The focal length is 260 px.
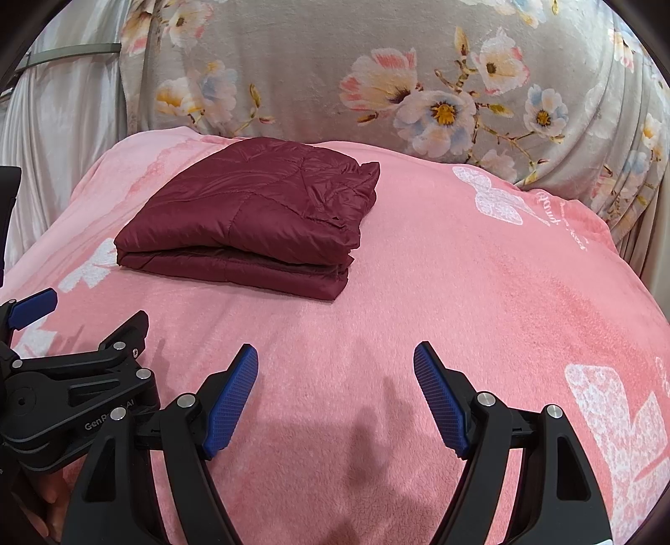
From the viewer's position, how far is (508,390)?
0.15 meters

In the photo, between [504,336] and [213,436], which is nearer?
[213,436]

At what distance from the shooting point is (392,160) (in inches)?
20.80

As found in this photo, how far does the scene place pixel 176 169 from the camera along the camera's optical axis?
0.46 metres

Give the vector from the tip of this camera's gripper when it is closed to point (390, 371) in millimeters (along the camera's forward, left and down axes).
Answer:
(34, -35, 23)

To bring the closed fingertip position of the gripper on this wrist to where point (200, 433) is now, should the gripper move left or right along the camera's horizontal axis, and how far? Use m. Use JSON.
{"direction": "left", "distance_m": 0.041}

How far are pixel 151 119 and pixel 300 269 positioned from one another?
80.1 cm

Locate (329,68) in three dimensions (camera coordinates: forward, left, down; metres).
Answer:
(0.447, 0.017, -0.487)

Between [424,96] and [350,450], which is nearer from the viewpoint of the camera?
[350,450]

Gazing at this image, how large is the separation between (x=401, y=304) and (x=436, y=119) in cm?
56.4

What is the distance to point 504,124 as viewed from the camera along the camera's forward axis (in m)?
0.49

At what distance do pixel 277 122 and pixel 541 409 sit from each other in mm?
743

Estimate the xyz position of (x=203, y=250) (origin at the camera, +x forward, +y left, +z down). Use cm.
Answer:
(20.4, 11.6, -2.7)

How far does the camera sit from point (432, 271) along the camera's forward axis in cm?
25.8

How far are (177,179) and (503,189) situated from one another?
0.72 m

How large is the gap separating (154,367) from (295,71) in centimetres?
63.7

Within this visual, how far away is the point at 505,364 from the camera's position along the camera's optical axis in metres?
0.17

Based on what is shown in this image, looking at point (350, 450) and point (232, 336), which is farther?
point (232, 336)

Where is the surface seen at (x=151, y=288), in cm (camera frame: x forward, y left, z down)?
(20.4, 17.8, 0.7)

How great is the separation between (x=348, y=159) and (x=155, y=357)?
0.32 metres

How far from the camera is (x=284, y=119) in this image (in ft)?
1.86

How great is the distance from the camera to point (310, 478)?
0.345 ft

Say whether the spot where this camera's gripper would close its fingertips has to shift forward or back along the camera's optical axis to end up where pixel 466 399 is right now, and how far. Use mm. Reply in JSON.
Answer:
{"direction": "back", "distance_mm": 55}

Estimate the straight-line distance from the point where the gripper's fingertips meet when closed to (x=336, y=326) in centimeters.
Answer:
6.2

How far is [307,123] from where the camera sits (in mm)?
574

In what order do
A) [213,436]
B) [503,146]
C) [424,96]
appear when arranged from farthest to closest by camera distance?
[503,146]
[424,96]
[213,436]

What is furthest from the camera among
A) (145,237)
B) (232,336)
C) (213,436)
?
(145,237)
